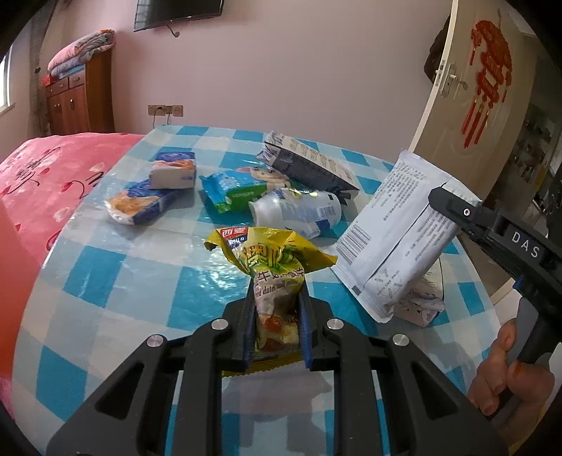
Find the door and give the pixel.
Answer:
[453, 115]

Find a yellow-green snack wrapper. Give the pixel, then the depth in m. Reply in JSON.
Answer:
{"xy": [273, 260], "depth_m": 0.105}

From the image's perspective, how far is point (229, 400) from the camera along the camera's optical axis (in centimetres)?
10.3

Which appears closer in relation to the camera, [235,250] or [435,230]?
[235,250]

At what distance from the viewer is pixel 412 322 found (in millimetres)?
167

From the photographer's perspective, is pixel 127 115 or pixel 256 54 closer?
pixel 256 54

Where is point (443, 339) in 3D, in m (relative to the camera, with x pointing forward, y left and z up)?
(0.155, -0.174, -0.116)

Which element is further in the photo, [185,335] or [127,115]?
[127,115]

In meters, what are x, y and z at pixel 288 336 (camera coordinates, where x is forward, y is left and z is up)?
(0.089, -0.005, -0.049)

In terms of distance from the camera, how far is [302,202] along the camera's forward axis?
0.215m

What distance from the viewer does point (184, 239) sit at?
0.189 meters

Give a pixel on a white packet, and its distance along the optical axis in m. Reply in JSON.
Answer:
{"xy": [397, 242], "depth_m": 0.155}

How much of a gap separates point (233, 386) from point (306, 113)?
56.70 inches

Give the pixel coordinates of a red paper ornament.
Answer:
(486,76)

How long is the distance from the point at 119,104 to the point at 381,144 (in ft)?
7.077

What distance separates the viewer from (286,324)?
0.093 meters

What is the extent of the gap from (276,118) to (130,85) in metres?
1.271

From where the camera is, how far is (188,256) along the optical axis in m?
0.176

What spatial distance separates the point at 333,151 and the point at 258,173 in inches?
9.84

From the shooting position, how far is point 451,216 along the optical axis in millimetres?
122

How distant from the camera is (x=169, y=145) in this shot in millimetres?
314

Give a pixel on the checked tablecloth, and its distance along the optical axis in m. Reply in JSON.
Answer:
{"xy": [106, 280], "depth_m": 0.136}
